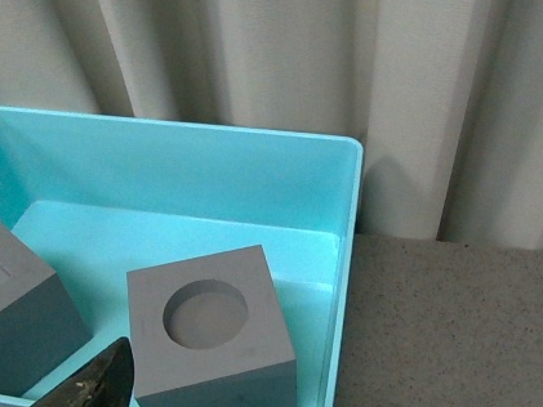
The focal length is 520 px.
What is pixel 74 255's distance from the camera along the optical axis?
454mm

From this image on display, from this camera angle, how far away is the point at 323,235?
1.505 ft

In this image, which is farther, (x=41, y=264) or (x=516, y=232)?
(x=516, y=232)

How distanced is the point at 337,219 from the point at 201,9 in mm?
199

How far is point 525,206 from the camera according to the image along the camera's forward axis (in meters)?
0.422

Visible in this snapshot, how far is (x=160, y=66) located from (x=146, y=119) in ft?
0.150

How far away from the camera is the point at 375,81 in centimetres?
38.1

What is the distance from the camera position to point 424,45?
0.333m

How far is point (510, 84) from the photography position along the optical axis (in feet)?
1.273

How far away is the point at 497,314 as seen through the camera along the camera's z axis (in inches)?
15.43

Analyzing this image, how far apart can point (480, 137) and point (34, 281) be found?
14.18 inches

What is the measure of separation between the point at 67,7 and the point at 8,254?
7.31 inches

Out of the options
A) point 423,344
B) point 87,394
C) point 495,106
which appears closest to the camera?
point 87,394

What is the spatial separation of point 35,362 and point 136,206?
17.3cm

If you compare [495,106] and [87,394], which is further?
[495,106]

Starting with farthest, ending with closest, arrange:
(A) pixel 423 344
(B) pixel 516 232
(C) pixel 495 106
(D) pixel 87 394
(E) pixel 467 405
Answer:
(B) pixel 516 232, (C) pixel 495 106, (A) pixel 423 344, (E) pixel 467 405, (D) pixel 87 394

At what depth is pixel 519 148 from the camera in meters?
0.403

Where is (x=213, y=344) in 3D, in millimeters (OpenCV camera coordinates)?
(-34, 83, 299)

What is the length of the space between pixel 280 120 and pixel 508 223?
220 millimetres

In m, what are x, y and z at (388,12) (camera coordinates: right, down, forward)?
(0.076, -0.123, 0.336)

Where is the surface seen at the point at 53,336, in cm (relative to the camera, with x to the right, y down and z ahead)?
(-15.2, 9.3, 35.7)

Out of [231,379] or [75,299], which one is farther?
[75,299]

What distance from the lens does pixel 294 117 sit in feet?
1.365
